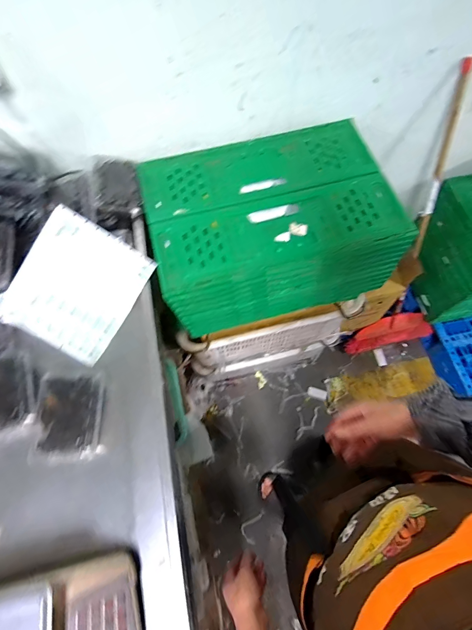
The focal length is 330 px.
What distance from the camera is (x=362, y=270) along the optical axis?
0.882m

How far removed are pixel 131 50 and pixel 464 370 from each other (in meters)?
1.548

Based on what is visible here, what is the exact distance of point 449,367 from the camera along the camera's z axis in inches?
56.73

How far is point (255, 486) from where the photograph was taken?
4.411 ft

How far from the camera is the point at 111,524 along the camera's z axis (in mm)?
623

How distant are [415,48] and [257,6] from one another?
14.98 inches

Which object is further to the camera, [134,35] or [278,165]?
[278,165]

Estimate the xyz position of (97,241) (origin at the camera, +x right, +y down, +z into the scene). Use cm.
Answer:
(-32.1, -17.1, 76.8)

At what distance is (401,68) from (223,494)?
148.9 centimetres

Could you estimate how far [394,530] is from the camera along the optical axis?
0.341 m

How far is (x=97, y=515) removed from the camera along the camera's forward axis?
2.080 feet

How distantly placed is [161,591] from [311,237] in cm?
74.9

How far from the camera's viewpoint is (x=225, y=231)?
2.554 ft

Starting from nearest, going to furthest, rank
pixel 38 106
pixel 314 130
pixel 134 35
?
pixel 134 35 < pixel 38 106 < pixel 314 130

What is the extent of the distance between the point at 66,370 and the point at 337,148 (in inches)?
33.58

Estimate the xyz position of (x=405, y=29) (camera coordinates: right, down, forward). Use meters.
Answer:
(0.359, -0.602, 0.699)

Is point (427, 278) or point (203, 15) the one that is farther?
point (427, 278)

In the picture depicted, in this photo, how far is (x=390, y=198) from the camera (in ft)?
2.608

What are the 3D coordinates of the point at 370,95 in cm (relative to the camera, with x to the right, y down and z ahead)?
(34.3, -55.8, 84.2)

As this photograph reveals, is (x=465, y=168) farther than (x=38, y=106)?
Yes

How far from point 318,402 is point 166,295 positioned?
3.272 feet

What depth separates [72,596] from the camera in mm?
516

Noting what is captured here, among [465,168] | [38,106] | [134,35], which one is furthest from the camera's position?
[465,168]
